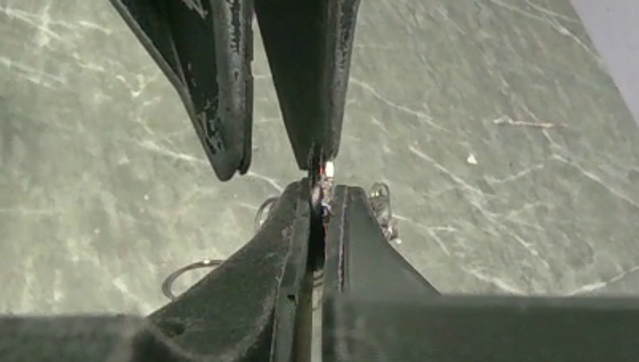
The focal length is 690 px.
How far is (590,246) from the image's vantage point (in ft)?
2.208

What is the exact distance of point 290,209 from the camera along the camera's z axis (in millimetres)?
126

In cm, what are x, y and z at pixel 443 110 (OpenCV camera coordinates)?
(12.6, -7.1, 69.2)

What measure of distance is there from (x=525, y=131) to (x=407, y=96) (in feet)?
0.462

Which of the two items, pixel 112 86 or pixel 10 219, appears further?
pixel 112 86

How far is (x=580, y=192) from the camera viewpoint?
708 millimetres

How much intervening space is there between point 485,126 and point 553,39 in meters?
0.213

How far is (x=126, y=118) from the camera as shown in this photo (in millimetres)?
550

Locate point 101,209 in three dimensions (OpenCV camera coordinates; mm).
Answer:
(-155, 19, 505)

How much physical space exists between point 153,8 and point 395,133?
0.478 metres

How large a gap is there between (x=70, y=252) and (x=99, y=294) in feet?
0.115

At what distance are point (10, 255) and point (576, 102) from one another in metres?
0.606

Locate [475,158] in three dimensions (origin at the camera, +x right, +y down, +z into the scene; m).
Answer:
(0.154, -0.023, 0.674)

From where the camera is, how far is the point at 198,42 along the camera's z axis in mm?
173

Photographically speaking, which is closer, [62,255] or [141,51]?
[62,255]

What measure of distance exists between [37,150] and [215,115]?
0.384 metres

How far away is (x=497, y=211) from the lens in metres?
0.650

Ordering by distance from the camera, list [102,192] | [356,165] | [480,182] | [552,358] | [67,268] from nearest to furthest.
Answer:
[552,358] → [67,268] → [102,192] → [356,165] → [480,182]

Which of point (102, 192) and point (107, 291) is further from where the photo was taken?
point (102, 192)

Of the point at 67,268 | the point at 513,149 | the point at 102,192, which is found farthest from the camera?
the point at 513,149

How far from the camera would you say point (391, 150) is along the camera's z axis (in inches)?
25.07

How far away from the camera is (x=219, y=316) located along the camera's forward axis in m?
0.080

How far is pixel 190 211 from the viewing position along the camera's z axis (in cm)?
53.1
